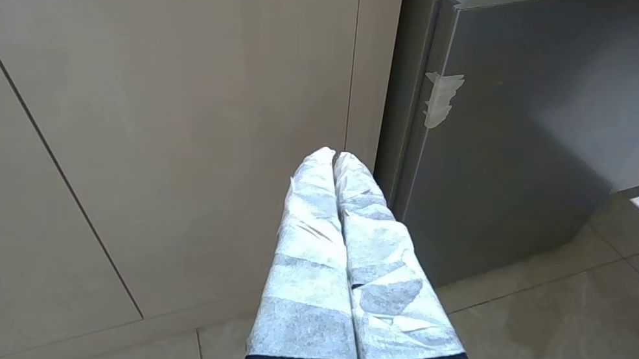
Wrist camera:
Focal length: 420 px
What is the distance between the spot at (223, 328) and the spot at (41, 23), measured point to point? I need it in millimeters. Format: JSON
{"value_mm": 806}
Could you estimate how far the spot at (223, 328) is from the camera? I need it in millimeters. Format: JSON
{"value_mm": 1039}
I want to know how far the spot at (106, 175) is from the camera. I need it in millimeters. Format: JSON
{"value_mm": 609}
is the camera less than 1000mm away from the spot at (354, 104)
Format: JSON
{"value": true}
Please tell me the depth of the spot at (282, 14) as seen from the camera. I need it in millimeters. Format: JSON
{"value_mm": 551}
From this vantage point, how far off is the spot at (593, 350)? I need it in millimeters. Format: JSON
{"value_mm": 1062}
